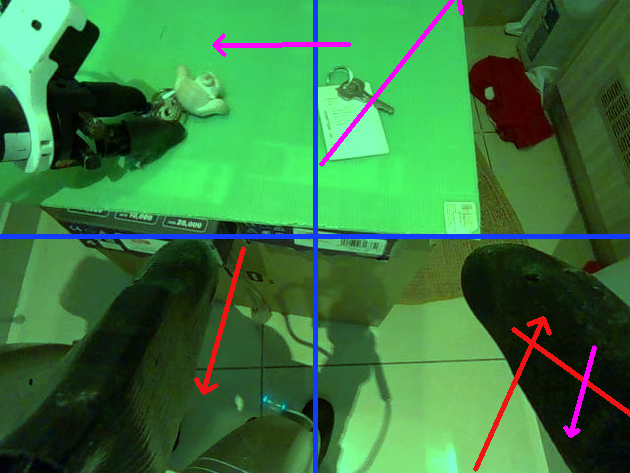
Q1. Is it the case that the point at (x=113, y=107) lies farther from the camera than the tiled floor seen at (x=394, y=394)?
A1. No.

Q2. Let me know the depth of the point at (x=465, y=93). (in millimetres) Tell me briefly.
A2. Estimated at 359 millimeters.

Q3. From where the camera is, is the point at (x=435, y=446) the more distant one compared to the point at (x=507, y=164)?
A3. No.

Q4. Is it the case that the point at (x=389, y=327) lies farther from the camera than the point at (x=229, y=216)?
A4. Yes.

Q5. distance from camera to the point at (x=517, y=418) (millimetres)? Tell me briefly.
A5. The depth is 721 millimeters.

